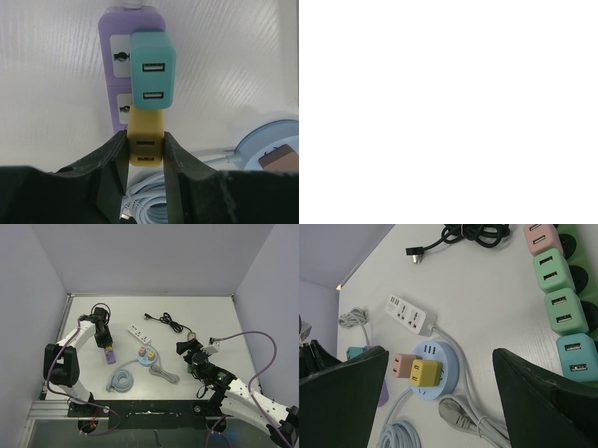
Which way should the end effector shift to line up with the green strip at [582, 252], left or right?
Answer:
The side of the gripper that the green strip at [582, 252] is on is the right.
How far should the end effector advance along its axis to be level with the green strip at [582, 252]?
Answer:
Along the tool axis, the green strip at [582, 252] sits beyond the tool tip by 5.1 inches.
